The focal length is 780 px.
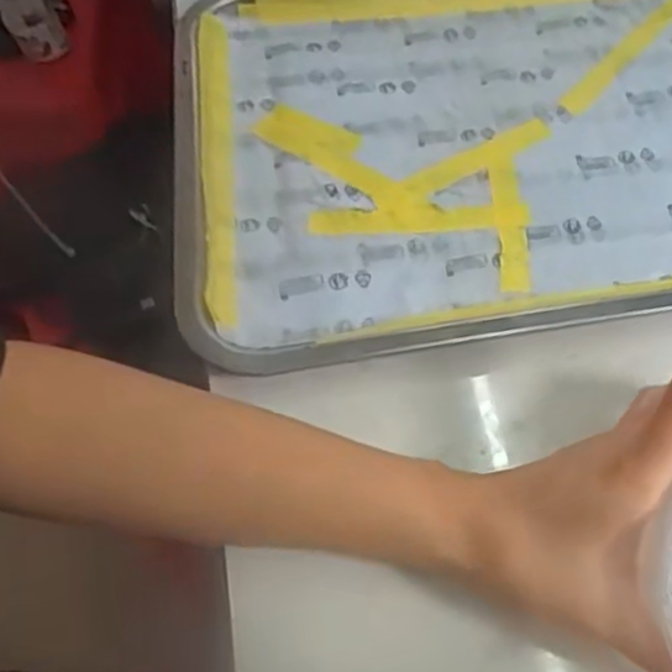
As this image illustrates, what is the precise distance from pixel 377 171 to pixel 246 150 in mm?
75

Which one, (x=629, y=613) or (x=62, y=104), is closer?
(x=629, y=613)

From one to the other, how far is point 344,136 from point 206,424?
0.20 m

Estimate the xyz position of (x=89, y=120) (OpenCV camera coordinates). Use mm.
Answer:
(-245, -226, 878)

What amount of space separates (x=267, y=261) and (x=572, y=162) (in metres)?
0.18

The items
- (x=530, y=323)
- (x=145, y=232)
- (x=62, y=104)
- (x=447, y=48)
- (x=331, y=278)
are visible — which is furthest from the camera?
(x=62, y=104)

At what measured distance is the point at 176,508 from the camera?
1.092 feet

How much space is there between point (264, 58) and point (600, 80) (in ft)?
0.67

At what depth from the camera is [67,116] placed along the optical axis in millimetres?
887

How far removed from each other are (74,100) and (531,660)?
0.77 meters

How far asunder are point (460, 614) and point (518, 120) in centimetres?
27.4

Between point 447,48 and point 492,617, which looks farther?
point 447,48

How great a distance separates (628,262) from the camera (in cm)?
39.0

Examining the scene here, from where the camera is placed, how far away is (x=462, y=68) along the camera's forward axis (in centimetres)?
45.9

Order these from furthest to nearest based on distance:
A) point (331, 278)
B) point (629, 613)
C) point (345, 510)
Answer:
point (331, 278) > point (345, 510) > point (629, 613)

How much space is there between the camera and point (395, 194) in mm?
428

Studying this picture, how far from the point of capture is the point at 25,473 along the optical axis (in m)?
0.33

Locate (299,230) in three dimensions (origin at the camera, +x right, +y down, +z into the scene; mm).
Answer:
(-16, -56, 421)

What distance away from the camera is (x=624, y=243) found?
1.295ft

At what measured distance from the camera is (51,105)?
35.31 inches

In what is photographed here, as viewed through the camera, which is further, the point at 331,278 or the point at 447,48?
the point at 447,48

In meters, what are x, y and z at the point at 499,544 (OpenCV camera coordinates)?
(0.062, 0.078, 0.287)

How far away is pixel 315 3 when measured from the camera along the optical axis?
0.48 metres
